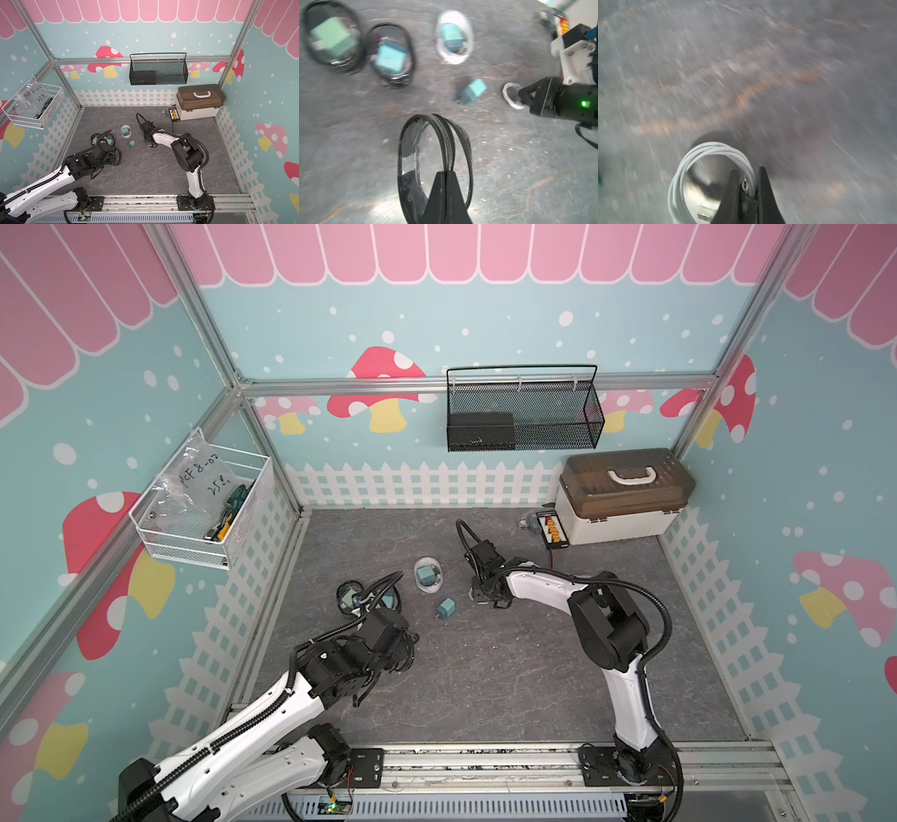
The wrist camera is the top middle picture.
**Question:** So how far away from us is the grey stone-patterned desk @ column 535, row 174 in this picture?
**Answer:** About 308 mm.

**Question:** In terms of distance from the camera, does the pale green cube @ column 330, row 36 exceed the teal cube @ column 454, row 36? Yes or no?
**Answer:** no

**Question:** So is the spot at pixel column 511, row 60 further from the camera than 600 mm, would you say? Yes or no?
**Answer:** no

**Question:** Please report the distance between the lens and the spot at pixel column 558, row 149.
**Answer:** Its depth is about 347 mm.

